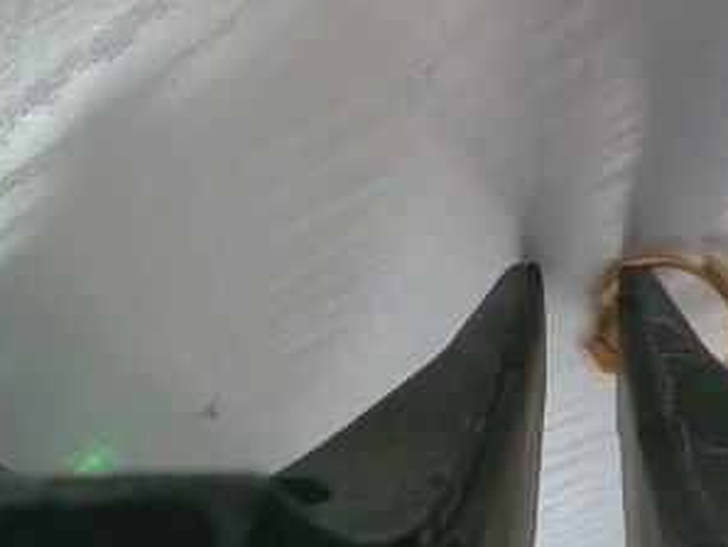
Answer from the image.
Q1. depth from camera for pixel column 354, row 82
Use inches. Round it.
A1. Approx. 6 inches

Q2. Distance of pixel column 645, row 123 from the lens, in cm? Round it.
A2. Approx. 13 centimetres

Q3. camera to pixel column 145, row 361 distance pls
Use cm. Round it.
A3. Approx. 19 centimetres

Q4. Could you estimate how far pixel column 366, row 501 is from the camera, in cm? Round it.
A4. Approx. 7 centimetres

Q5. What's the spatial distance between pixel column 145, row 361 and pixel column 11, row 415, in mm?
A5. Approx. 34 millimetres

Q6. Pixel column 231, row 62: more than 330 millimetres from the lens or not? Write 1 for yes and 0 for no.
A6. 0

